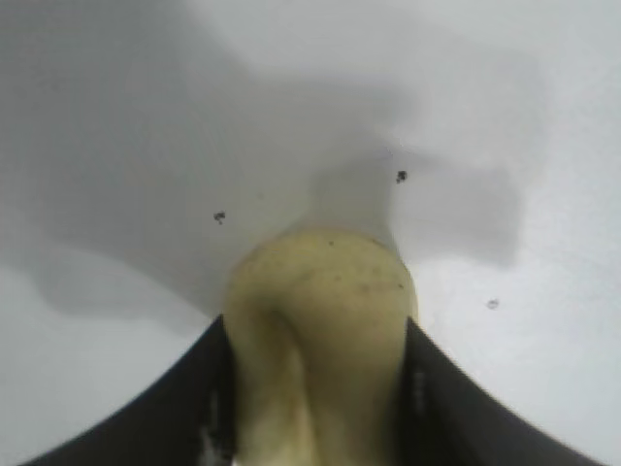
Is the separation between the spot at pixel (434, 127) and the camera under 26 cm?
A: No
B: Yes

B: Yes

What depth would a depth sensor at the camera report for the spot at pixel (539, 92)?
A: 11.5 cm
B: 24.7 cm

A: 11.5 cm

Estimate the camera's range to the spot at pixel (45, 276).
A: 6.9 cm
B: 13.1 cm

B: 13.1 cm

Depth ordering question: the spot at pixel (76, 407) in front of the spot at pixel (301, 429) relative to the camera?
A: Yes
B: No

B: No

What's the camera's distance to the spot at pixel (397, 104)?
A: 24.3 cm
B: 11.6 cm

B: 11.6 cm

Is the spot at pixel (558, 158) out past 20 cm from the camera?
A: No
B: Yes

A: No

